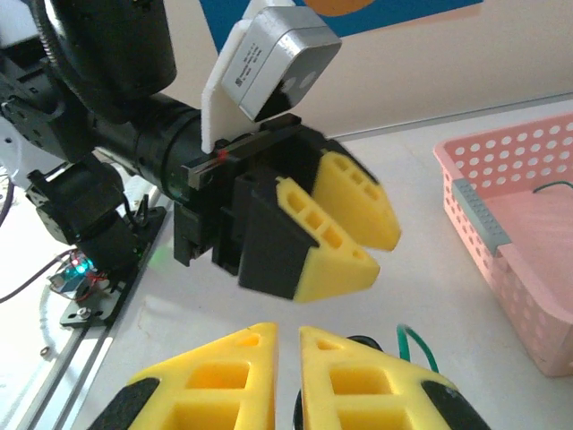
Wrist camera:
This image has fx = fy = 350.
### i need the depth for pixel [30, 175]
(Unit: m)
0.333 m

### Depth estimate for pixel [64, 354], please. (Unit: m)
0.365 m

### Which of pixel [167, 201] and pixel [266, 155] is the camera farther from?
pixel [167, 201]

